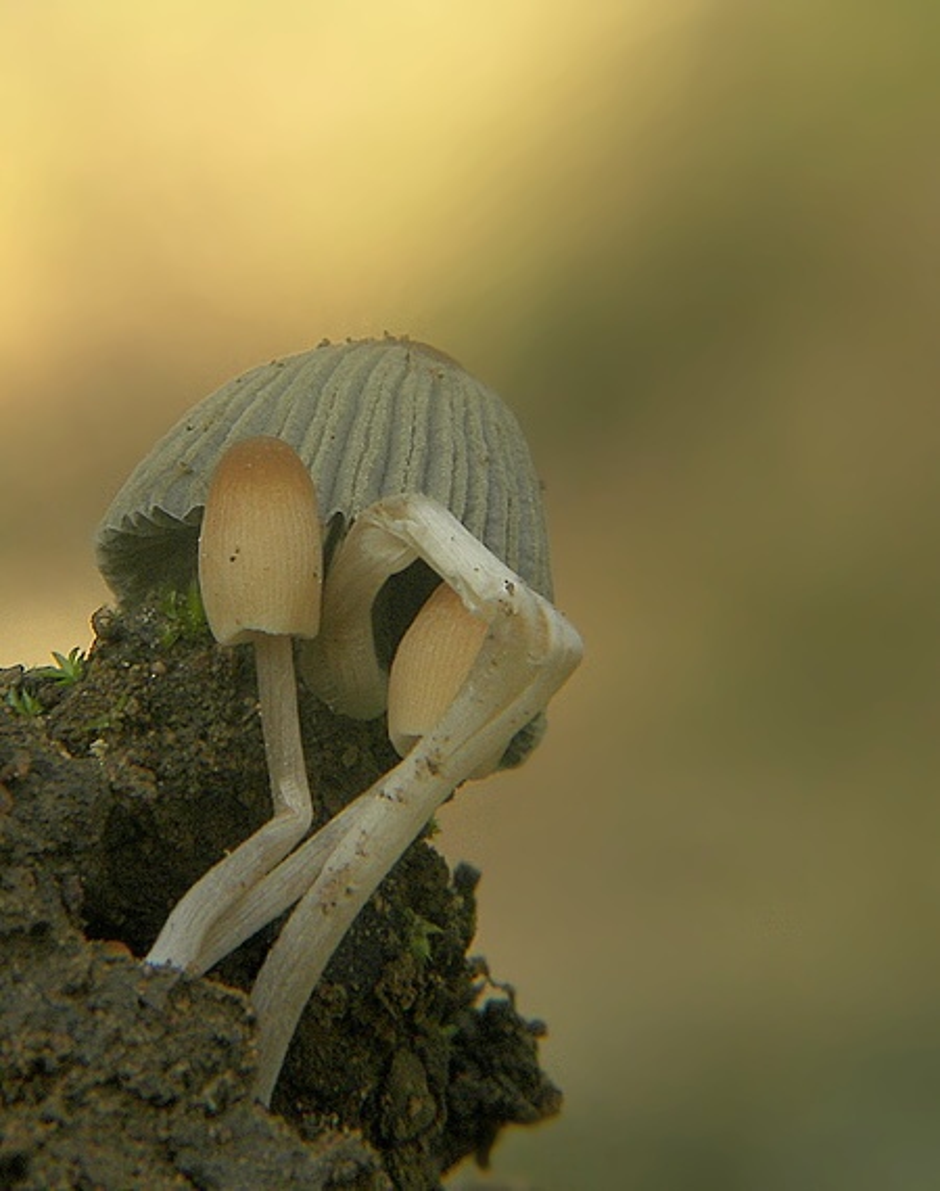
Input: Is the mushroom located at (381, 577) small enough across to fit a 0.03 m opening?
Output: yes
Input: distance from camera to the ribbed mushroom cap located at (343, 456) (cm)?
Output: 7.6 cm
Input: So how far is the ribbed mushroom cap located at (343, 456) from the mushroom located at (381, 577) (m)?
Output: 0.007 m
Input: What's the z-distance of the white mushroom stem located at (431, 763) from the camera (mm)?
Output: 67 mm
